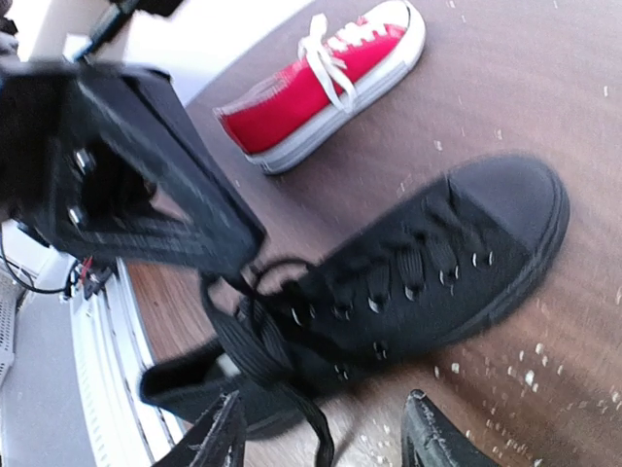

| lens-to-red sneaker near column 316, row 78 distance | 263 mm. |
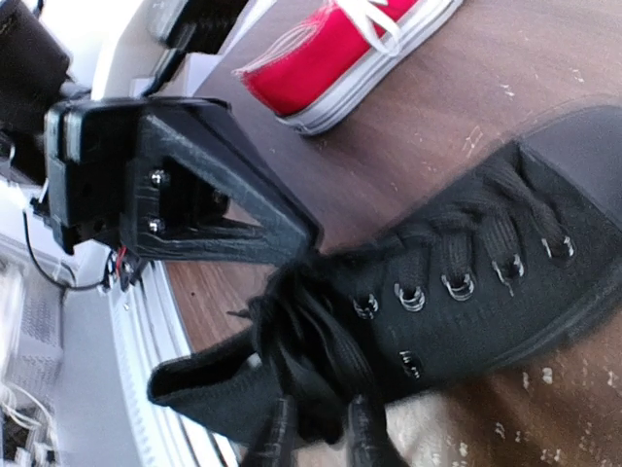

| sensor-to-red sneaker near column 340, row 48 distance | 209 mm. |
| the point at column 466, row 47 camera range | 196 mm. |
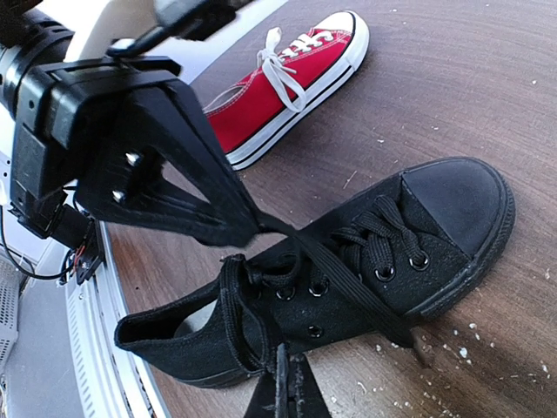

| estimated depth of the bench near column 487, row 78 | 206 mm. |
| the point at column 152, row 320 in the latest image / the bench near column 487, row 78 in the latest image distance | 330 mm. |
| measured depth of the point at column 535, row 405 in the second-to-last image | 103 mm. |
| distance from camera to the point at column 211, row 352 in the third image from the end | 156 mm. |
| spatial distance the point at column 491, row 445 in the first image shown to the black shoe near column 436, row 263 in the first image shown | 96 mm. |
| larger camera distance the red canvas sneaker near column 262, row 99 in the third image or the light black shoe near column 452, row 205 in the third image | The red canvas sneaker. |
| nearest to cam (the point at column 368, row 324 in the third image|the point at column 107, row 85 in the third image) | The point at column 107, row 85 in the third image. |
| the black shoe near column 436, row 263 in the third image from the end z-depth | 134 mm. |
